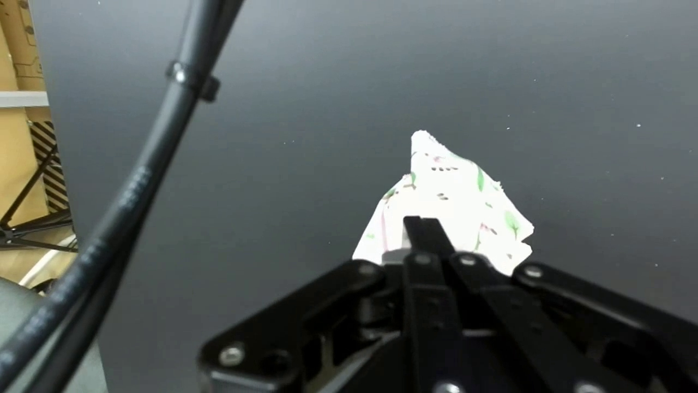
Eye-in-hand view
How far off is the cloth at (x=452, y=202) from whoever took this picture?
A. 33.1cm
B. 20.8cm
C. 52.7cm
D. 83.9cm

B. 20.8cm

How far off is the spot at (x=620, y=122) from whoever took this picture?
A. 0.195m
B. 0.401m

B. 0.401m

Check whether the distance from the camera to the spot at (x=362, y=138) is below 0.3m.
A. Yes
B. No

B. No

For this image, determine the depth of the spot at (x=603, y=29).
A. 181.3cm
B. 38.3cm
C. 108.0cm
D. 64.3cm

B. 38.3cm

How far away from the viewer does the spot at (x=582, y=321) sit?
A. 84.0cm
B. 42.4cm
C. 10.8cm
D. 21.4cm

C. 10.8cm

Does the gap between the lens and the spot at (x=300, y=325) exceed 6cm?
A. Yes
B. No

A. Yes

